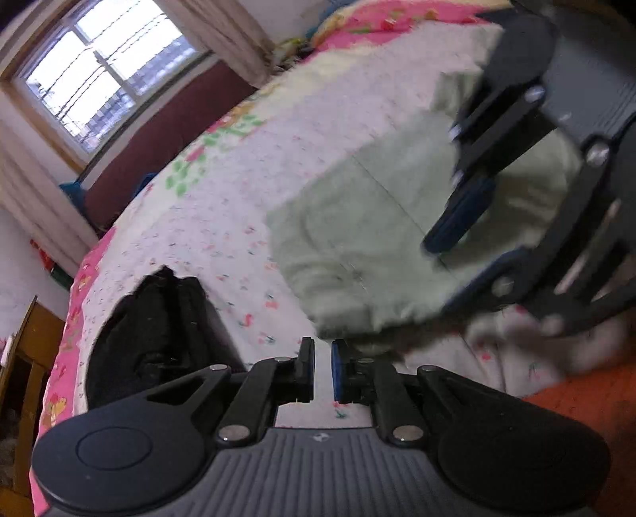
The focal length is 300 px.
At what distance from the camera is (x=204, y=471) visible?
4.7 cm

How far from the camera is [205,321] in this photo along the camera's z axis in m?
0.231

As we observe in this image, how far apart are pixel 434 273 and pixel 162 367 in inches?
6.75

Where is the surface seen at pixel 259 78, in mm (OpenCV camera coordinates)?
(-434, -1407, 1755)

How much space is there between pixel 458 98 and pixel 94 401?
47.4 cm

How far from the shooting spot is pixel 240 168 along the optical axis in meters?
0.497

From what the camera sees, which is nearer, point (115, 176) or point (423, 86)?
point (423, 86)

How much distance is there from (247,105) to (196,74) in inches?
50.76

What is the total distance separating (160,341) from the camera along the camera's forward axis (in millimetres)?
185

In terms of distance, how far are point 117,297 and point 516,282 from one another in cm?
53.9

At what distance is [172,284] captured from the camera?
0.254m

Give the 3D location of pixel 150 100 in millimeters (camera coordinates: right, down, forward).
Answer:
(-1263, -1308, 1654)

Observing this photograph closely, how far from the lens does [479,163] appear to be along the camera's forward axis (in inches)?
4.49

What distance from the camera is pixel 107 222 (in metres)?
1.789

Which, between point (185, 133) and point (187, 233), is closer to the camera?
point (187, 233)

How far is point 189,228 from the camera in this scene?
0.444 m

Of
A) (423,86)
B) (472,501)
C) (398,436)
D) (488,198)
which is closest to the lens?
(472,501)

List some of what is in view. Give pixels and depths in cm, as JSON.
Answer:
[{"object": "folded black garment", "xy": [159, 326], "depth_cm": 19.9}, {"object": "dark red bench", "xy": [159, 131], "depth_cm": 170.9}]
